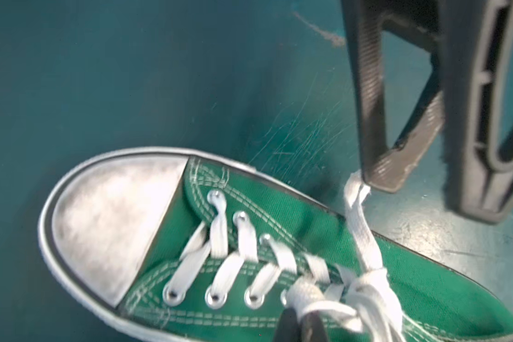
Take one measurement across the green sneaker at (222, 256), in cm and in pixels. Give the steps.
Real size ≈ 24.0 cm
Edges: (39, 225), (501, 304)
Apparent size = √((501 - 39)² + (304 - 225)²) = 469 px
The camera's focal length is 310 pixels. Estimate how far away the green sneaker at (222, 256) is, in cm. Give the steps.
Depth = focal length · real size / apparent size = 310 · 24.0 / 469 = 15.9 cm
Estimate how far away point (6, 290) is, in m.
0.156
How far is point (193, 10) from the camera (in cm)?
24.5
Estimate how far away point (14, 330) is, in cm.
15.1
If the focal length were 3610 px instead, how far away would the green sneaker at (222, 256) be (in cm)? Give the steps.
Depth = focal length · real size / apparent size = 3610 · 24.0 / 469 = 184.7 cm
